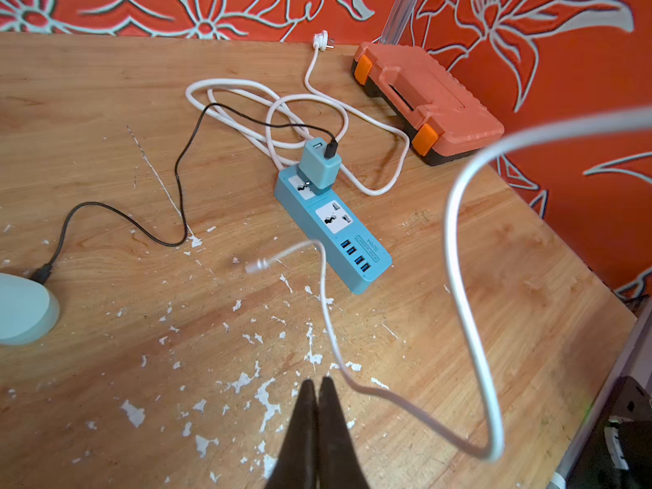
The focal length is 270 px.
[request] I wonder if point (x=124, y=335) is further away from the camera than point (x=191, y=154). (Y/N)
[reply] N
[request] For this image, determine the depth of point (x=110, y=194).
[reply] ~269 millimetres
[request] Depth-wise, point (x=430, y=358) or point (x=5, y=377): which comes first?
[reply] Point (x=5, y=377)
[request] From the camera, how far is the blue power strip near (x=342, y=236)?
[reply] ~300 millimetres
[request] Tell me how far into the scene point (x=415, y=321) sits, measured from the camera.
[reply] ~312 millimetres
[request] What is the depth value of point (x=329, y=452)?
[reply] ~66 millimetres
